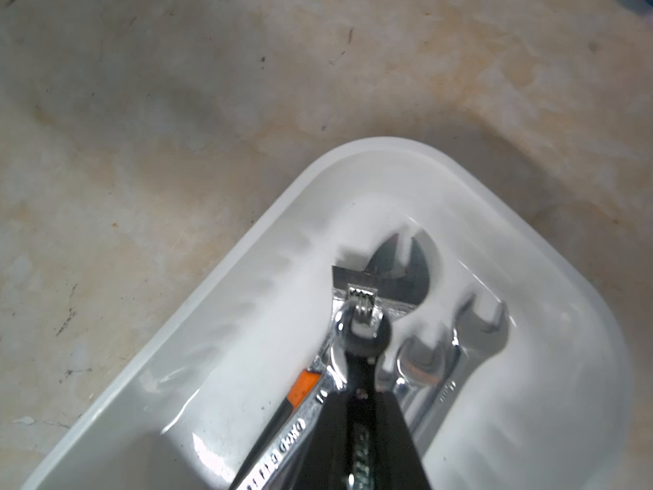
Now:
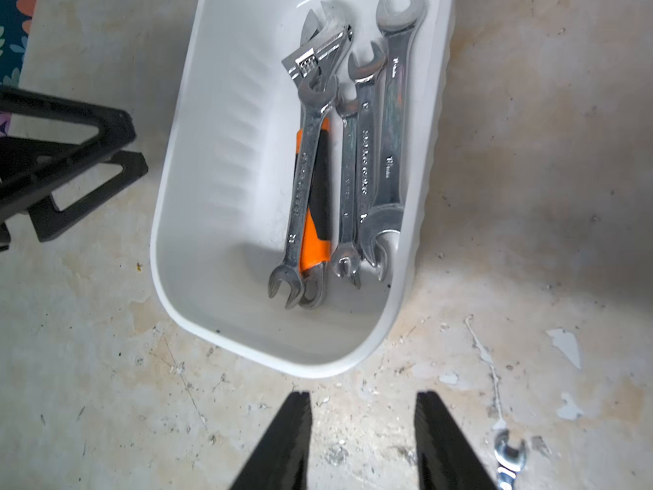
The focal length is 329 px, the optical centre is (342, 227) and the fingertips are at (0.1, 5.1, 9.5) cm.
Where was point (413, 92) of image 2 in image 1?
[445, 429]
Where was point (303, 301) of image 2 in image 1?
out of view
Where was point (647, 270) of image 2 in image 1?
out of view
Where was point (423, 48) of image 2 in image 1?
[476, 386]
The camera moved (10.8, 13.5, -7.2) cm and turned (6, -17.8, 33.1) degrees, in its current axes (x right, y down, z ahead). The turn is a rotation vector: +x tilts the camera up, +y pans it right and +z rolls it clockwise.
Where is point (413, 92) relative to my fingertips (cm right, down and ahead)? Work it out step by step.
In image 1: (445, 429)
Lens distortion: small
Corrected for the turn = (445, 429) rotated by (-6, 17.8, -33.1) degrees = (728, 380)
Shift in x = 728 − 413 = 315 px
Pixels from centre = 728 − 342 = 386 px
Depth = (focal length × move right − pixels from centre × move ahead) / shift = (329 × 10.8 − 386 × (-7.2)) / 315 = (3553.2 − (-2779.2)) / 315 = 6332.4 / 315 = 20.1 cm
Right of the camera ≈ 4.3 cm
Down from the camera ≈ -7.7 cm
Offset = (right, down, depth) − fingertips = (4.3, -7.7, 20.1) − (0.1, 5.1, 9.5) = (4.2, -12.8, 10.6) cm
Between the fingers? no
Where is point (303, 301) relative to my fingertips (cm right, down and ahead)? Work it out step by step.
In image 1: out of view, so can't triangulate
Estimated depth ≈ 21.6 cm
Right of the camera ≈ -2.5 cm
Down from the camera ≈ 4.6 cm
Offset = (right, down, depth) − fingertips = (-2.5, 4.6, 21.6) − (0.1, 5.1, 9.5) = (-2.6, -0.5, 12.1) cm
Between the fingers? no
